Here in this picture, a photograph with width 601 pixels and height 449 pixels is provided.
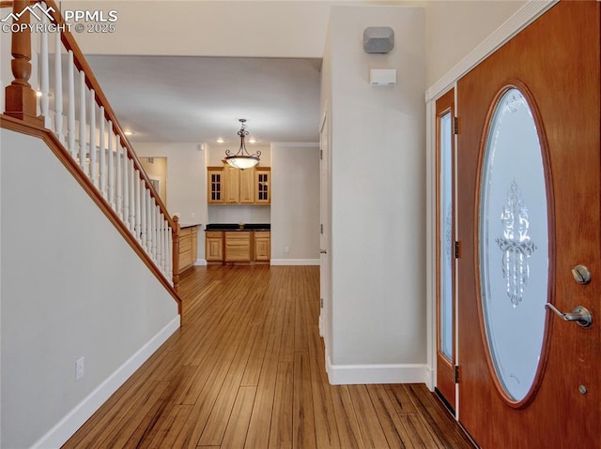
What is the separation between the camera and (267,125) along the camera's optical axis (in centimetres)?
581

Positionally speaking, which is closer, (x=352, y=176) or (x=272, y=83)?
(x=352, y=176)

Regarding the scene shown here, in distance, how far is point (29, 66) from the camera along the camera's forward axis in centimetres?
175

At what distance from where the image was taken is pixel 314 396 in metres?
2.23

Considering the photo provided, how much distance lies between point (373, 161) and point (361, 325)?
3.83 ft

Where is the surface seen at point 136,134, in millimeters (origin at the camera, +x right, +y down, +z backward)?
(-3169, -1743, -6504)

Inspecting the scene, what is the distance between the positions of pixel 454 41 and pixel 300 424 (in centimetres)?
239

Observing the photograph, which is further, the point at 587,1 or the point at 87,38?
the point at 87,38

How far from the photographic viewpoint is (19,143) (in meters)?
1.54

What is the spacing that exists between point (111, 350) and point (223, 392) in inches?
32.1

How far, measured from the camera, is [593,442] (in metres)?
1.07

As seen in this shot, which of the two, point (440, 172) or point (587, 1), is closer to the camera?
point (587, 1)

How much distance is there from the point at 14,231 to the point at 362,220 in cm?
193

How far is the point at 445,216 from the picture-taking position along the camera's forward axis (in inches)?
85.8

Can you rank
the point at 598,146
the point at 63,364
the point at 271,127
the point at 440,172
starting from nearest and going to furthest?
the point at 598,146
the point at 63,364
the point at 440,172
the point at 271,127

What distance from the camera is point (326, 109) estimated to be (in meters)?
2.74

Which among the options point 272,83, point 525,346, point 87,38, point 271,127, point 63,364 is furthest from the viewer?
point 271,127

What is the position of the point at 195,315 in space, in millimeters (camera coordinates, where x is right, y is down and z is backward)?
(-1223, 1064, -3928)

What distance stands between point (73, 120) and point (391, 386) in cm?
271

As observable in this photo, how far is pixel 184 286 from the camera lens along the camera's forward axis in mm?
5422

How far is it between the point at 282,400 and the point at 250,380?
1.19 ft

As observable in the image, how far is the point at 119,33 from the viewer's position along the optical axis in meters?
3.06

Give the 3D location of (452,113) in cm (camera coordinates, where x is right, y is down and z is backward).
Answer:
(90, -66, -201)
